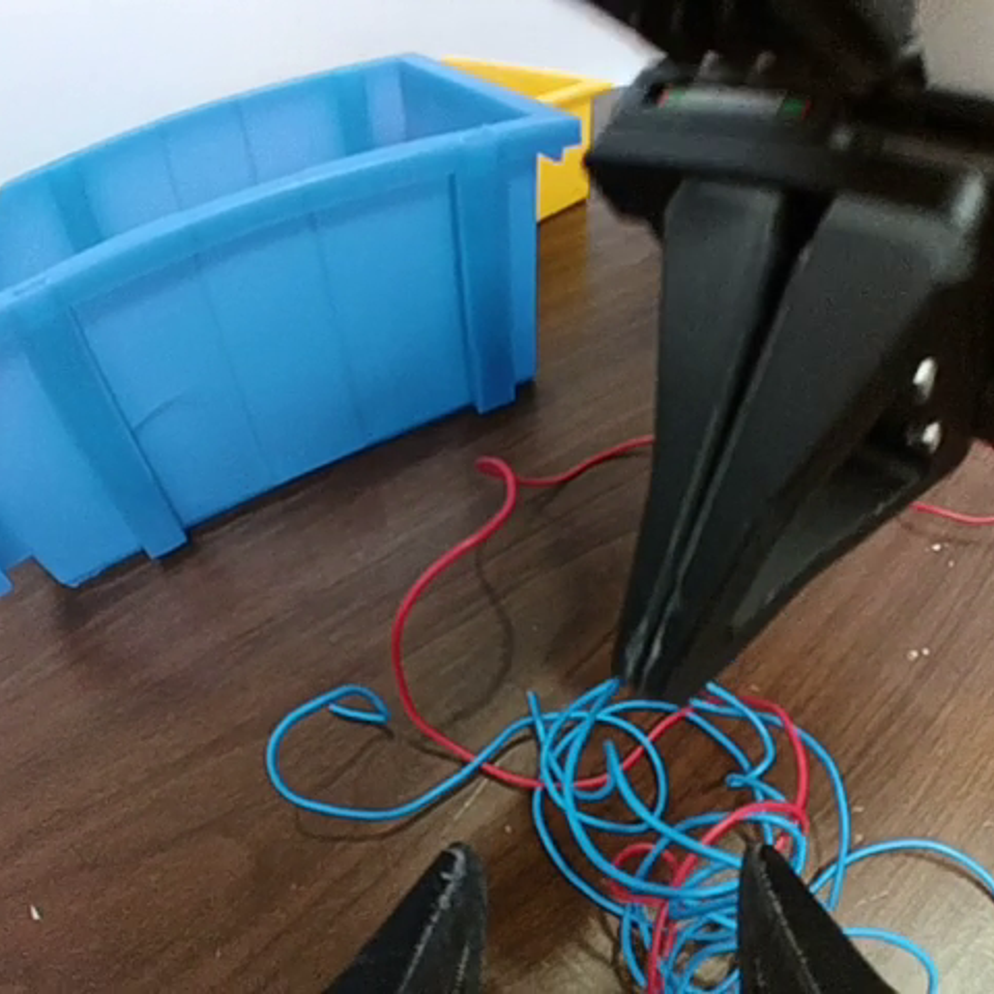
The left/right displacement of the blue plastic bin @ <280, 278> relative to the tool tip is ninety-nine millimetres to the left.
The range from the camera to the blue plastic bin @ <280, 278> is one hundred eighty-four millimetres.
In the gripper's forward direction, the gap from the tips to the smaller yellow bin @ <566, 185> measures three hundred sixty-five millimetres.
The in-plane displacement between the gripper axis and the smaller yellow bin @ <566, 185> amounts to twenty-seven millimetres to the left and one hundred ten millimetres up.
